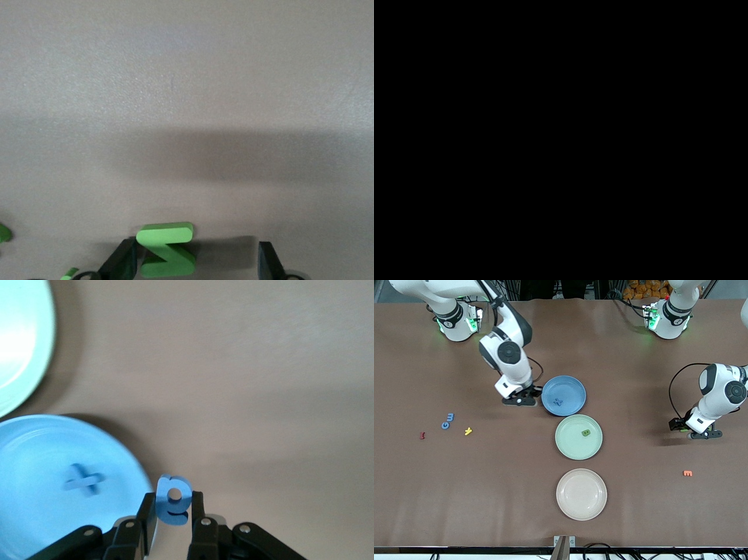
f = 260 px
**Question:** In which direction and by how much should the end effector translate sideways to align with the green scrap located at 3,232? [inches] Format: JSON Count right as positive.
**Answer:** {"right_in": -4.3}

**Question:** From where this photo was taken, how far away is the green scrap located at 3,232? [inches] Format: JSON
**Answer:** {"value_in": 5.7}

